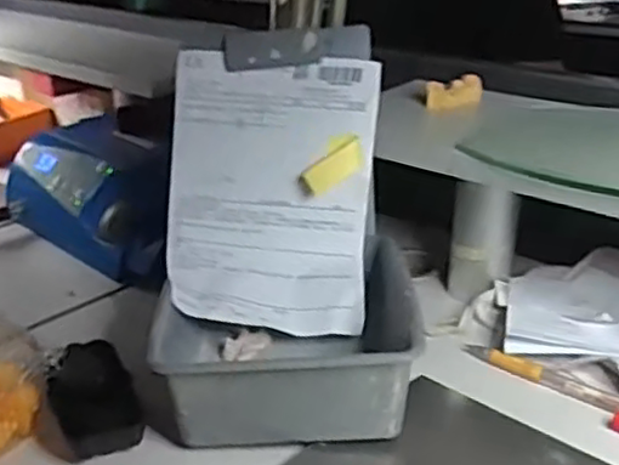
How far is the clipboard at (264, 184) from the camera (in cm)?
55.4
